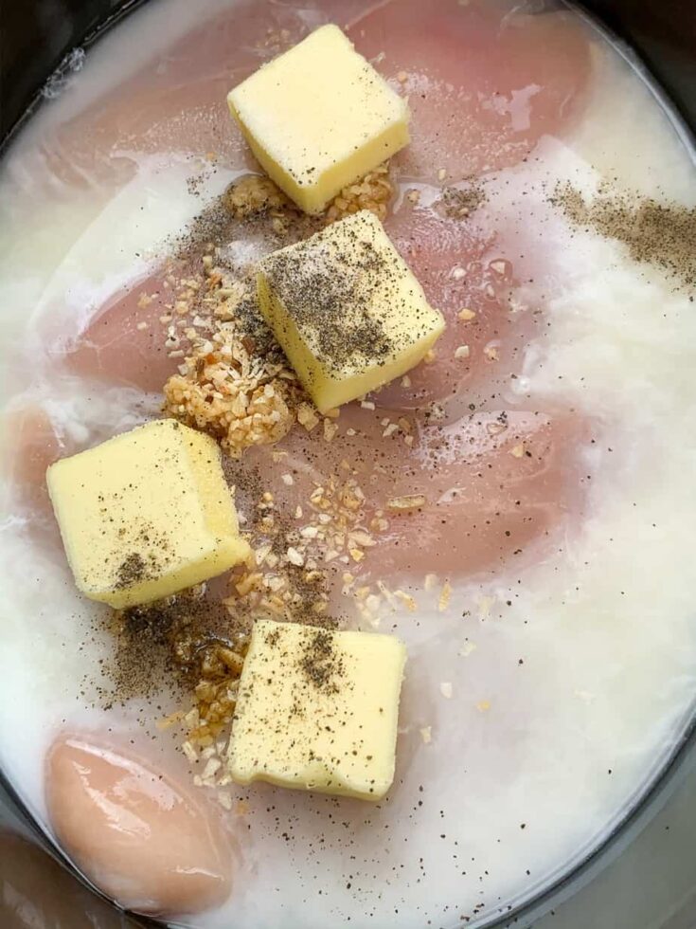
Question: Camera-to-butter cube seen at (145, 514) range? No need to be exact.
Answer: 292 millimeters

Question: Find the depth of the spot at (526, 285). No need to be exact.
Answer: 323 millimeters

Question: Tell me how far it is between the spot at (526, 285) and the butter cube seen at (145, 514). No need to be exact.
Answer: 106 millimeters

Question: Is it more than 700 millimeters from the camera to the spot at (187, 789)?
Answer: no

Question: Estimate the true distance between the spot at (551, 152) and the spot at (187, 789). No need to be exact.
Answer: 173 millimeters

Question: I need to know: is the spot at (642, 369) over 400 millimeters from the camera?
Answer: no

